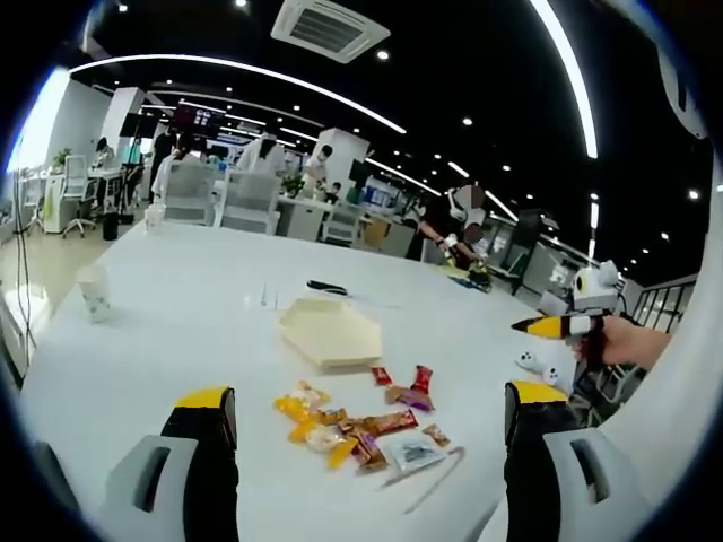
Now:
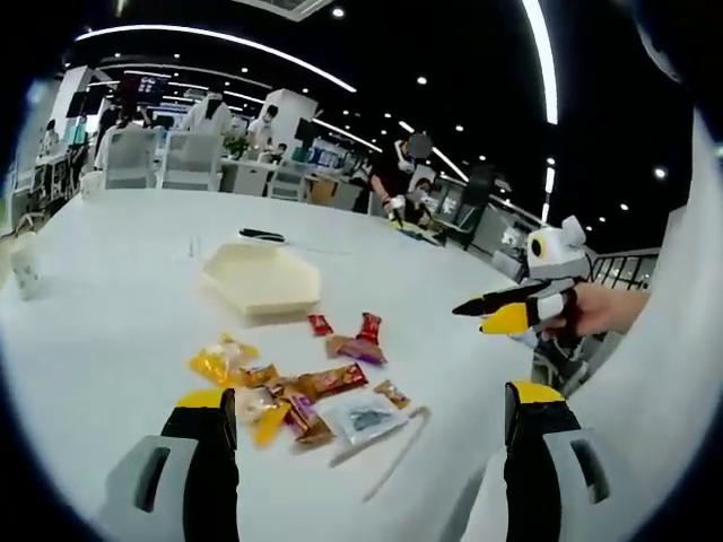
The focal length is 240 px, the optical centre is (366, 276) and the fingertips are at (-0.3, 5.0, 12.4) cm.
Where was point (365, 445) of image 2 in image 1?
[411, 473]
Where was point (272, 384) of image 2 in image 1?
[343, 423]
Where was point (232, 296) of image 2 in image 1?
[308, 349]
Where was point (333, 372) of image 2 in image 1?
[391, 415]
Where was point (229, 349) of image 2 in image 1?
[310, 395]
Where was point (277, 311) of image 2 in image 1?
[346, 363]
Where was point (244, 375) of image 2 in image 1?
[320, 415]
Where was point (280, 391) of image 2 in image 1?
[350, 429]
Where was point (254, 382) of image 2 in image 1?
[328, 420]
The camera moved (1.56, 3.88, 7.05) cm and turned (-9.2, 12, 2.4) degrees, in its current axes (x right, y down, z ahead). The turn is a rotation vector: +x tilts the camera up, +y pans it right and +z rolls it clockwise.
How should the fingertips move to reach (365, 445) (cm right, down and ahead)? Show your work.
Match in image 1: (411, 473)
Lens distortion: too large to triangulate
Depth ≈ 19.6 cm
Right of the camera ≈ -0.1 cm
Down from the camera ≈ 16.8 cm
From the fingertips = (right, down, depth) − fingertips = (-0.1, 16.8, 19.6) − (-0.3, 5.0, 12.4) = (0.2, 11.8, 7.2) cm
Between the fingers? no
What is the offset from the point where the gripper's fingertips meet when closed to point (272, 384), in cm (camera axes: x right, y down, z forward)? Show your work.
Match in image 1: (343, 423)
Lens distortion: too large to triangulate
Depth ≈ 21.0 cm
Right of the camera ≈ -9.3 cm
Down from the camera ≈ 10.8 cm
From the fingertips = (right, down, depth) − fingertips = (-9.3, 10.8, 21.0) − (-0.3, 5.0, 12.4) = (-9.0, 5.8, 8.6) cm
Between the fingers? no
